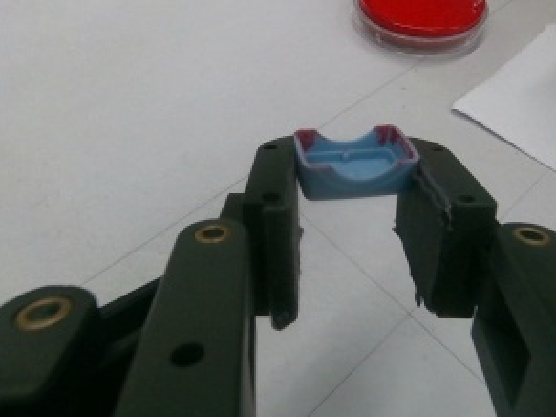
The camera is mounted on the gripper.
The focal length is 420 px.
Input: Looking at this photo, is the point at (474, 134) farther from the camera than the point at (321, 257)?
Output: yes
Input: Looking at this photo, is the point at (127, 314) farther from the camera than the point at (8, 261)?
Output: no
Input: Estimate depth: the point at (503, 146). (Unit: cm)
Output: 19.0cm
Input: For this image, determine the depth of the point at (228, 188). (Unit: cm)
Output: 18.7cm
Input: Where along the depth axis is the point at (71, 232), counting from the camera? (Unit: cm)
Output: 17.9cm
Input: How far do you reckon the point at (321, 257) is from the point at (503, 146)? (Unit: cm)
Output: 10.7cm
